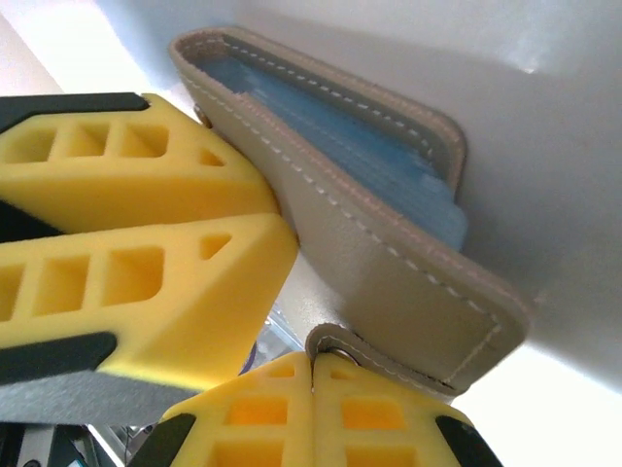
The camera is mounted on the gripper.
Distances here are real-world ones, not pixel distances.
* **measured distance point (319, 346) to point (83, 396):** 47mm
* **3D distance between point (402, 315) and point (317, 419):** 22mm
* **camera range to point (170, 96):** 153mm
* **estimated depth of point (317, 419):** 62mm
* **nearer to lens (point (402, 315) / point (319, 346)):** point (402, 315)
* **depth to point (83, 396):** 64mm
* **d(point (276, 27), point (243, 346)):** 63mm
